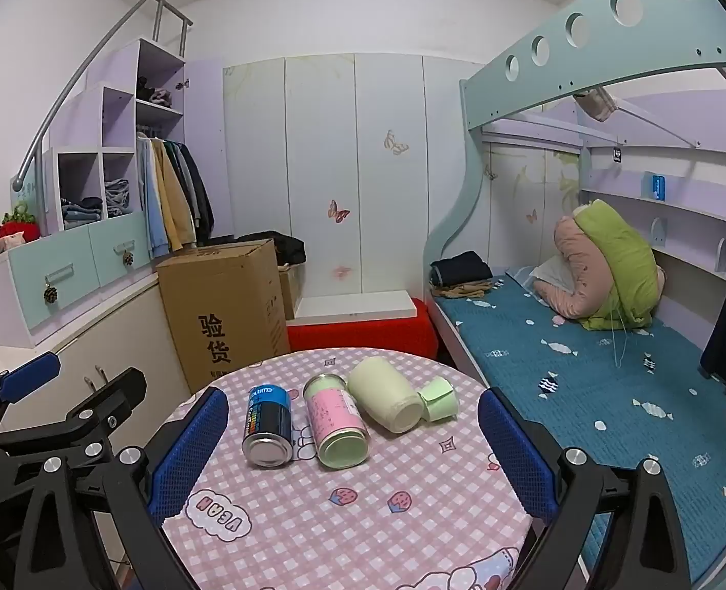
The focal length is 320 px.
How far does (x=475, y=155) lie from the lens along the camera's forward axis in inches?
63.94

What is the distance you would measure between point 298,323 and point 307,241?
501mm

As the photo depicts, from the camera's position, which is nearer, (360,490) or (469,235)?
(360,490)

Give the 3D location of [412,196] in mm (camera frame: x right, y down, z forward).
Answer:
(283, -563, 1733)

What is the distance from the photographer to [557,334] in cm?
118.1

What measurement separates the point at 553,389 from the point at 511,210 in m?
1.268

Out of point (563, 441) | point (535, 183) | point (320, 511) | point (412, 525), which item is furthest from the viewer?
point (535, 183)

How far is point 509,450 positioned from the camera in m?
0.084

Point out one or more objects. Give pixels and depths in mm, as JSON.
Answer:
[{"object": "small green lid", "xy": [439, 400], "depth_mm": 410}, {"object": "cardboard box", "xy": [227, 303], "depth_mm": 1124}]

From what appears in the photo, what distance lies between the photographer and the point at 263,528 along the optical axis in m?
0.267

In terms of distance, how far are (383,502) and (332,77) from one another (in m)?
1.883

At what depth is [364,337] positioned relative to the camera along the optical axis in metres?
1.565

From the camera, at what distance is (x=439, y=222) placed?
1786mm

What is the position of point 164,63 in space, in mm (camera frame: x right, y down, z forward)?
(-1105, -1325, 1151)

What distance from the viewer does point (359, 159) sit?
165.1 cm

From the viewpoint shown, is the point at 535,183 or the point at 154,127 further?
the point at 535,183

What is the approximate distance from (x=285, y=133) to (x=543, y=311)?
166.9 centimetres

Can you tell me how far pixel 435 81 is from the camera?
4.912ft
